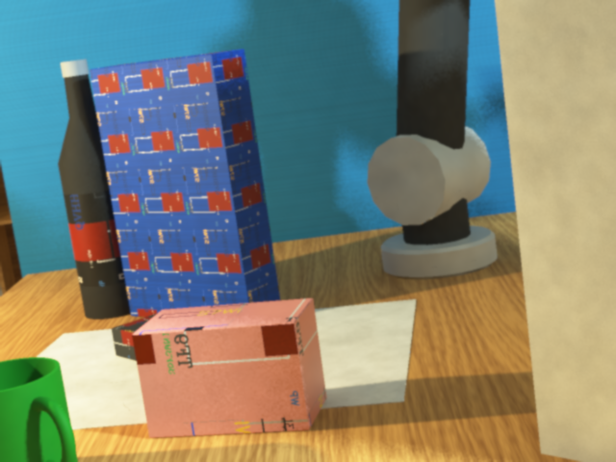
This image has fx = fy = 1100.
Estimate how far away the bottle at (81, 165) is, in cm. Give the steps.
Physical size ~ 30.0 cm
Opposite edges: (64, 63), (107, 318)
Apparent size = sqrt((107 - 64)**2 + (318 - 63)**2) = 259 px
Distance from the camera = focal length * physical size / apparent size = 1100 * 30.0 / 259 = 127.4 cm
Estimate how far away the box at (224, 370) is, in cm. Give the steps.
Physical size ~ 14.6 cm
Opposite edges: (140, 377), (321, 363)
Apparent size = sqrt((321 - 140)**2 + (377 - 363)**2) = 182 px
Distance from the camera = focal length * physical size / apparent size = 1100 * 14.6 / 182 = 88.2 cm
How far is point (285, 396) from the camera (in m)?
0.846
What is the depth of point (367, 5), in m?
1.560
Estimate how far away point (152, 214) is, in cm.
122.8
